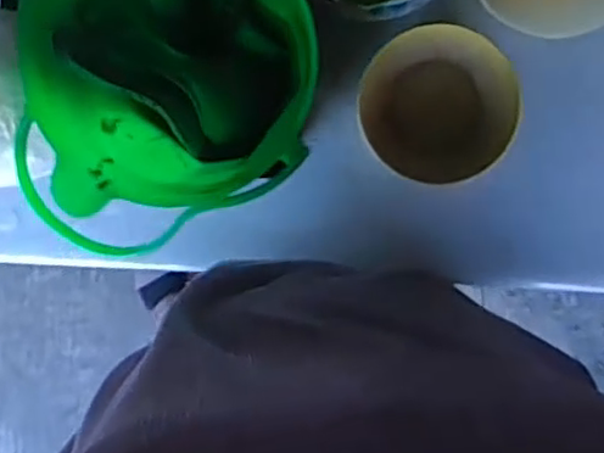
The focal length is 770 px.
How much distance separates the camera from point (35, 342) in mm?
1378

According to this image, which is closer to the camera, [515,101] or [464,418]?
[464,418]

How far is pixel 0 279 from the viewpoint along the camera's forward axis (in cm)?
136.2

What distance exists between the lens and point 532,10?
24.58 inches

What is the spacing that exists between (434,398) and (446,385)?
0.55 inches

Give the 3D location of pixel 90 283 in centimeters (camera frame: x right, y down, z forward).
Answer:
(-37.3, 9.9, 136.9)

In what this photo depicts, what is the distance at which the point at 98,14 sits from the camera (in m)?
0.441

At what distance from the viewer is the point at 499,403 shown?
285 mm

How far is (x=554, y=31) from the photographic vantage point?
0.623m

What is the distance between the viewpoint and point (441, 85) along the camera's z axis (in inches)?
23.70

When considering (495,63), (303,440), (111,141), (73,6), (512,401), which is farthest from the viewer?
(495,63)

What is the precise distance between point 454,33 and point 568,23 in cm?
11.6

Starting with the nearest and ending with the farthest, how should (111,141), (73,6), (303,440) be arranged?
(303,440), (73,6), (111,141)

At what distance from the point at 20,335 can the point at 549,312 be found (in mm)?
933

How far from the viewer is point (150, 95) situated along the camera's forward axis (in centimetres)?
51.3

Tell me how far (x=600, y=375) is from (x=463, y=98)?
91.6cm

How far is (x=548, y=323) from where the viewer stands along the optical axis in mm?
1365

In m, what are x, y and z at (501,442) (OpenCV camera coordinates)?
(0.066, 0.071, 0.260)

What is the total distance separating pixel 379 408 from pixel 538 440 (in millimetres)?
54

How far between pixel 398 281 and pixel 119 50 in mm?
221

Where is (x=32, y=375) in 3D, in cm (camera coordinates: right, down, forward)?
(-47.7, 26.3, 138.1)

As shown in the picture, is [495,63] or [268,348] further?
[495,63]

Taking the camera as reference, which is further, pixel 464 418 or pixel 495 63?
pixel 495 63
